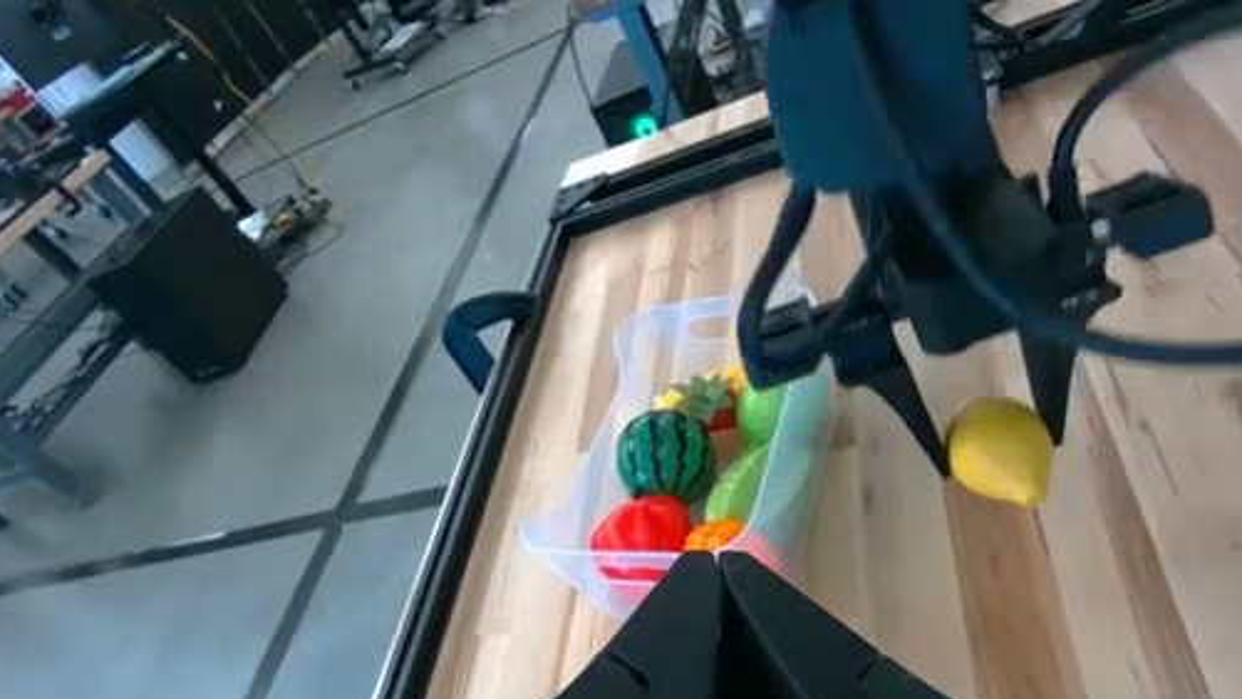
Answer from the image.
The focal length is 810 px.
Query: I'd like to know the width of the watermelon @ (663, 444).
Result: 5.5 centimeters
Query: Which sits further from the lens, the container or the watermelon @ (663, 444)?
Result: the container
